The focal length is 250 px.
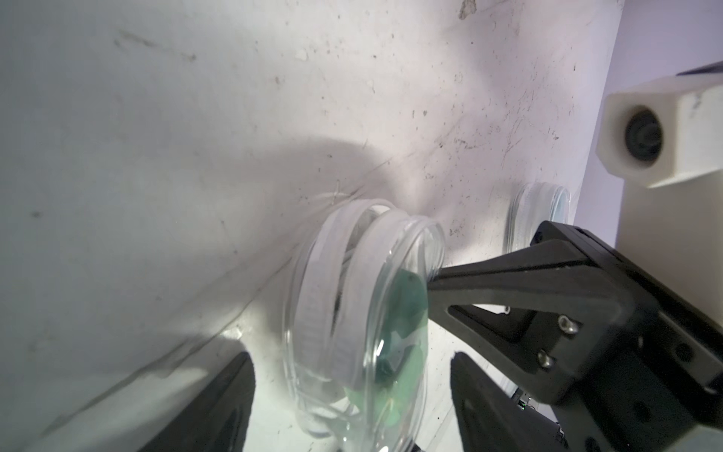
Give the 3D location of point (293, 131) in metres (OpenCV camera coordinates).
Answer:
(-0.022, -0.031, 0.091)

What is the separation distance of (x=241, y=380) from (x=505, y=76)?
25.0 cm

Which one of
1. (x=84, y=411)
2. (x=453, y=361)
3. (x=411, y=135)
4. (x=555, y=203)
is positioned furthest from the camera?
(x=555, y=203)

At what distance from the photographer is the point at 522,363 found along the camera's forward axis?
0.13 m

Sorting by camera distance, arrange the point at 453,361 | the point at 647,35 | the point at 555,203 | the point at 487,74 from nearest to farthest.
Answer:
1. the point at 453,361
2. the point at 487,74
3. the point at 555,203
4. the point at 647,35

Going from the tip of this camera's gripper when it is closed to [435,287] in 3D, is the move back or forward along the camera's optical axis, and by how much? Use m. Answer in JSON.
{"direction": "forward", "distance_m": 0.033}

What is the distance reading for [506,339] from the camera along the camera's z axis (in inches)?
5.51

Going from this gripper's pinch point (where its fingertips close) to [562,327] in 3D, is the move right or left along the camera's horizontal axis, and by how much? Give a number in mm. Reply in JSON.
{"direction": "right", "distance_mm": 91}

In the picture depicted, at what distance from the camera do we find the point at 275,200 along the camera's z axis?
0.09 metres

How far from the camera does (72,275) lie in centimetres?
6.1

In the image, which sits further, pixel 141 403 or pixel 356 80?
pixel 356 80

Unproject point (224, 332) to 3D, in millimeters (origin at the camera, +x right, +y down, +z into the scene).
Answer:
(-46, 36, 89)

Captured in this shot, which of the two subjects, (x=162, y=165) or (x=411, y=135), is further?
(x=411, y=135)

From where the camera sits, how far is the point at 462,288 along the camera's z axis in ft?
0.41

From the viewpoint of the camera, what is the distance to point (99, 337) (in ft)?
0.22

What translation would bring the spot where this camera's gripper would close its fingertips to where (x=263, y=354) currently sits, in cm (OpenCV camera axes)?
(-3.7, -0.2, 0.6)

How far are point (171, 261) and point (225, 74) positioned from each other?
0.05m

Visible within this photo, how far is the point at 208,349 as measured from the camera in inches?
3.39

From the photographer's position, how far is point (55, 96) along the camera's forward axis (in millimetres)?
54

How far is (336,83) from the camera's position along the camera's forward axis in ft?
0.32

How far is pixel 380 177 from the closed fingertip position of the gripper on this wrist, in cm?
7.8

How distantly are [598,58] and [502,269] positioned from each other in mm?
525

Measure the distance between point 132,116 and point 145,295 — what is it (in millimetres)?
45

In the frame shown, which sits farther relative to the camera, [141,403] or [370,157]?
[370,157]

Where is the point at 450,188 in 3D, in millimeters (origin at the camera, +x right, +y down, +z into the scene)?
(65, -22, 174)

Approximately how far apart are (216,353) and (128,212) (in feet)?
0.17

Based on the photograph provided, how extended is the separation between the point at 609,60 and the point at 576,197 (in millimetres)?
252
